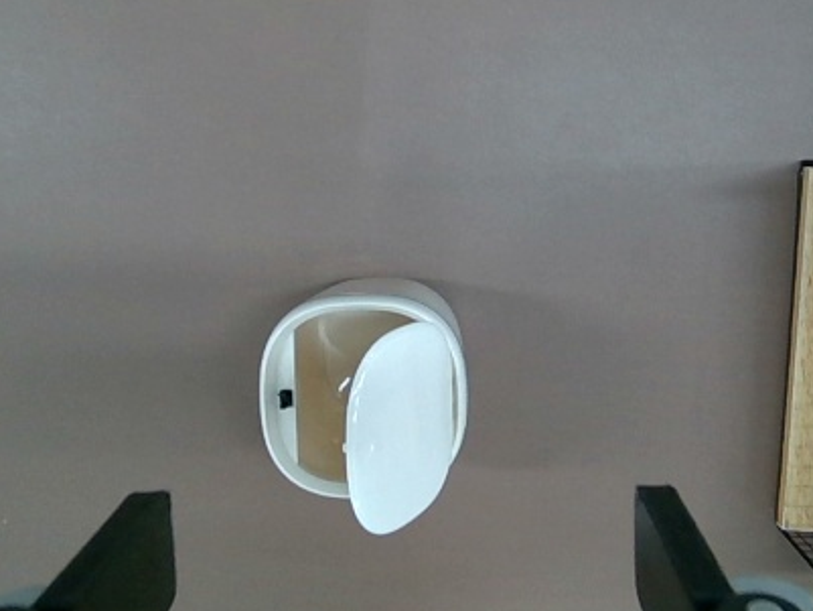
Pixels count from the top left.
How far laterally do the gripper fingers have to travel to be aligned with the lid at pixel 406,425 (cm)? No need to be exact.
3 cm left

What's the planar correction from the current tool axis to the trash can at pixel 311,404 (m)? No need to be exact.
0.09 m left, then 0.12 m down

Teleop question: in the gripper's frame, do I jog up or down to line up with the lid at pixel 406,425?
Down

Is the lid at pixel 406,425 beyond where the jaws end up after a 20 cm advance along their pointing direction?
Yep

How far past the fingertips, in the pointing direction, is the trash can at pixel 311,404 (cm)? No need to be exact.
34 cm

